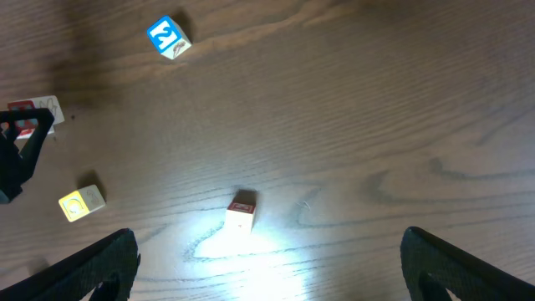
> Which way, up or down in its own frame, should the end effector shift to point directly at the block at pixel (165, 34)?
up
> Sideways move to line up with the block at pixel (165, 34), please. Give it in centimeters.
left 10.5 centimeters
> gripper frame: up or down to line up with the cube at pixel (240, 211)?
down
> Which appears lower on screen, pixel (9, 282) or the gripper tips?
pixel (9, 282)
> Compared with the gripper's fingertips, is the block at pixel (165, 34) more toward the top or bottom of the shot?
top
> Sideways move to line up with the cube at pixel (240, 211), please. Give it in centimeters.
left 2.8 centimeters
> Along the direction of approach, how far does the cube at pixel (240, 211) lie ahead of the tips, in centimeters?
17.0 centimeters
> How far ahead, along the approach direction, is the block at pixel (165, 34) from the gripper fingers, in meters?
0.234 meters
